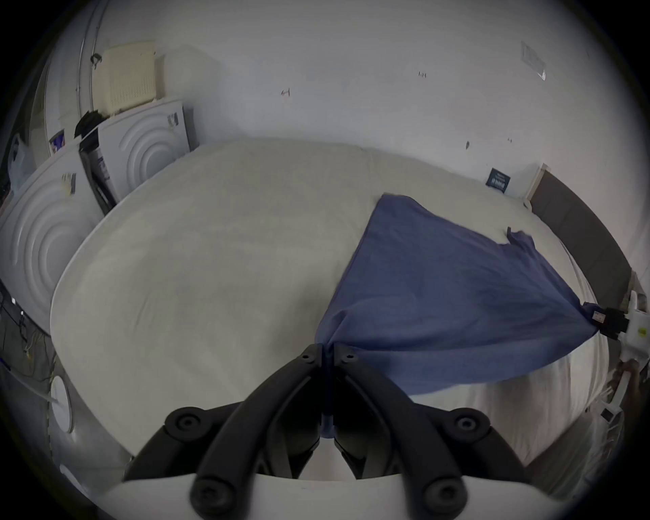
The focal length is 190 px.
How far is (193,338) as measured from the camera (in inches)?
7.69

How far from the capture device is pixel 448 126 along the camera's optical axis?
693 millimetres

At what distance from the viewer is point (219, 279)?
25.8 cm

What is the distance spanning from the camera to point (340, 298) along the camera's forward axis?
250 millimetres

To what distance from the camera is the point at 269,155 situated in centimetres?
61.4

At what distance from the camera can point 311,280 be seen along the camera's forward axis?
0.274m

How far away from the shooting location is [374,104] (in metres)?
0.711

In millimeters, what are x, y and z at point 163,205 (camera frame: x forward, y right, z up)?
(380, -432, 148)

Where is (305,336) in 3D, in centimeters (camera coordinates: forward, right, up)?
(21.8, -2.4, -9.0)

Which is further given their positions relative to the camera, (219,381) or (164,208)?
(164,208)

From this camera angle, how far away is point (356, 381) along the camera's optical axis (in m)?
0.070

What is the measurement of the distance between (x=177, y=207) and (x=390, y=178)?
0.612 metres

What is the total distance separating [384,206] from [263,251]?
27.9 centimetres

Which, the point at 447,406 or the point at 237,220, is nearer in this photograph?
the point at 447,406

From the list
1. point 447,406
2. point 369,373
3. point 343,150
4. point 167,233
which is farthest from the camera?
point 343,150

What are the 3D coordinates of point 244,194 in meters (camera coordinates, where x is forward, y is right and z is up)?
(0.414, -0.191, 0.157)

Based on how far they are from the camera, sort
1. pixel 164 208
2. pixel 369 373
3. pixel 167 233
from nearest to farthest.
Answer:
pixel 369 373, pixel 167 233, pixel 164 208

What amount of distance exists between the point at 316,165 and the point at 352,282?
45.7cm

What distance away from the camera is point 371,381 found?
0.069 m

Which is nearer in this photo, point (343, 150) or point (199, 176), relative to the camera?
point (199, 176)

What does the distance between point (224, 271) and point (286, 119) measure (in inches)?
36.94

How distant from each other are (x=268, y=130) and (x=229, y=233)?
873 millimetres

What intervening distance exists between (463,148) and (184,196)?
4.125 ft
